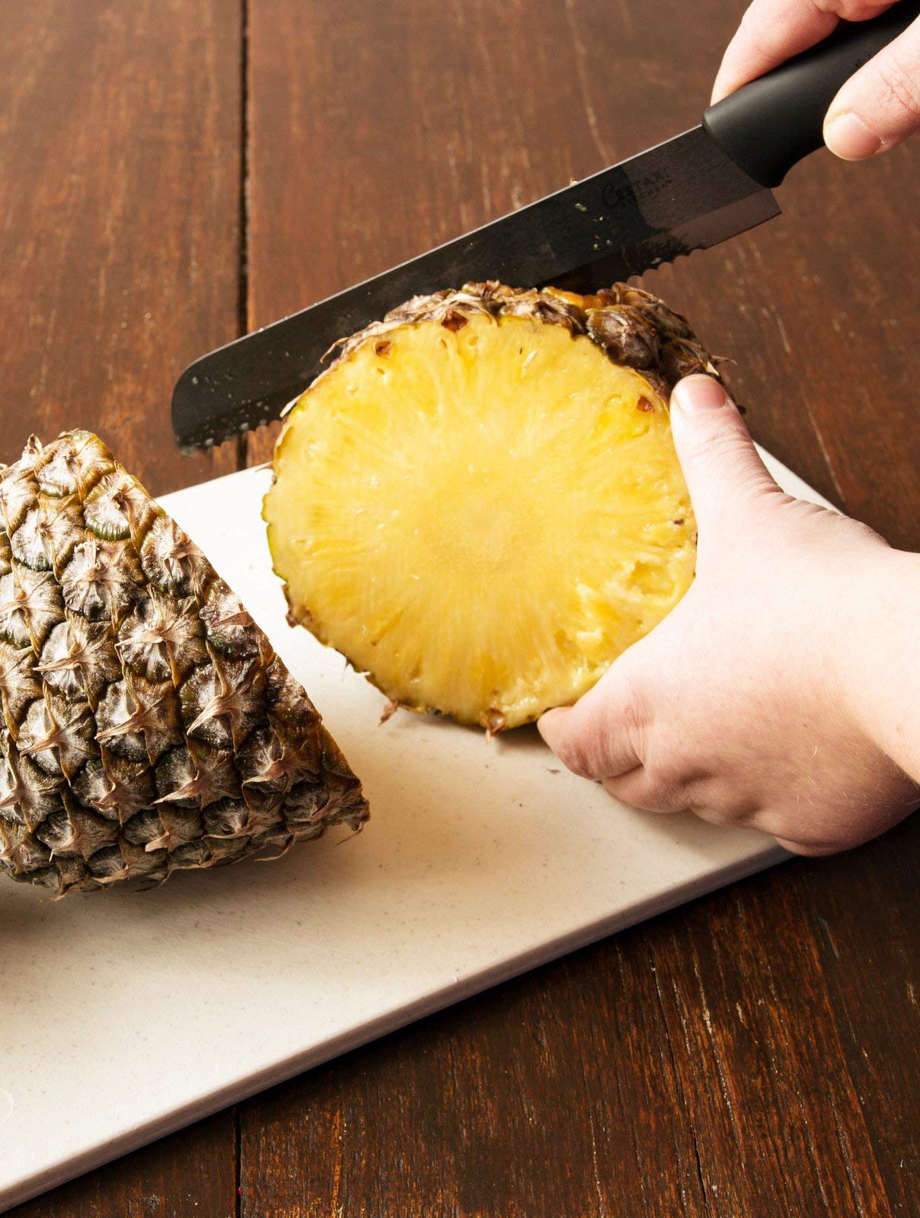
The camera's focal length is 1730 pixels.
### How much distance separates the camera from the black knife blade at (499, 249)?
Around 48.8 centimetres.

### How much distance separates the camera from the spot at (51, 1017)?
Around 41.9 centimetres.

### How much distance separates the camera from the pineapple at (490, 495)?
Around 44.7 centimetres.

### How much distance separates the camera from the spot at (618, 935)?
Around 44.7 centimetres.

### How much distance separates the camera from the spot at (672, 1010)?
Around 43.2 centimetres.

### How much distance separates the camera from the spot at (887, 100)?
Around 42.8 centimetres.

